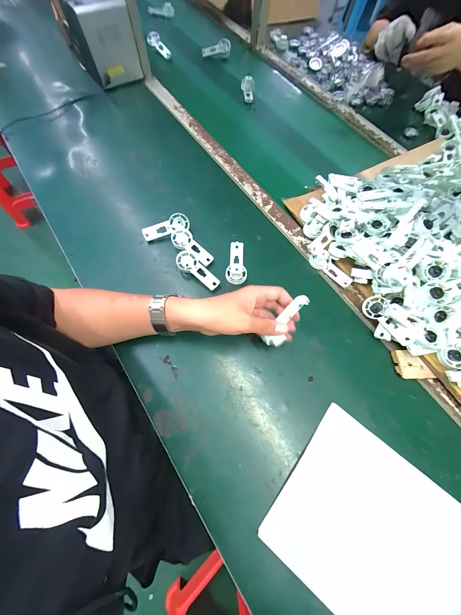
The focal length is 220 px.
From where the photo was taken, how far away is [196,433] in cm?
34.1

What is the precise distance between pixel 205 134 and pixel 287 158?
0.272 meters

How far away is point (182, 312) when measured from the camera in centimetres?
29.7

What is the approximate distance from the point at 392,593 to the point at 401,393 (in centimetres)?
24.9

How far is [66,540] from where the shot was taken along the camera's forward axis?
0.568ft

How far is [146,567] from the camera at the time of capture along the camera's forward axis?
1.315 feet

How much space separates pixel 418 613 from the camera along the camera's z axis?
0.889ft

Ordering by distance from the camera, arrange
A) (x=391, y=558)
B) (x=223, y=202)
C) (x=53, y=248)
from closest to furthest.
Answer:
(x=391, y=558), (x=223, y=202), (x=53, y=248)

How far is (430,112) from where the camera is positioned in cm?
68.6

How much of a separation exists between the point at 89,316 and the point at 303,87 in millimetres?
936

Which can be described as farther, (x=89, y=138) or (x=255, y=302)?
(x=89, y=138)

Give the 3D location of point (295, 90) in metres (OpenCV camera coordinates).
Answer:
(0.212, -0.709, 0.727)

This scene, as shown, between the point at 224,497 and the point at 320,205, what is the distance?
1.784ft

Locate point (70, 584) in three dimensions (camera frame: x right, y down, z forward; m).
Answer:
(-0.118, 0.204, 0.164)

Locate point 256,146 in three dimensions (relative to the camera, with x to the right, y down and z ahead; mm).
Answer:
(81, -502, 695)

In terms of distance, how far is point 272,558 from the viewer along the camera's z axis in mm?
290

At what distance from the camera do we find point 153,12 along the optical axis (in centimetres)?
80.1

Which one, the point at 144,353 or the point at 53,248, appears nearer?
the point at 144,353

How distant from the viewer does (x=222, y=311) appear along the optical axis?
0.953ft

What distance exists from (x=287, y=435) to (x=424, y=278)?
1.118 feet

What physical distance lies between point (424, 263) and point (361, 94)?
0.685 metres

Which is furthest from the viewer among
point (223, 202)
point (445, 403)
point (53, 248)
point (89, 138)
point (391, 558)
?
point (53, 248)

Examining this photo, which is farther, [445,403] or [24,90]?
[24,90]
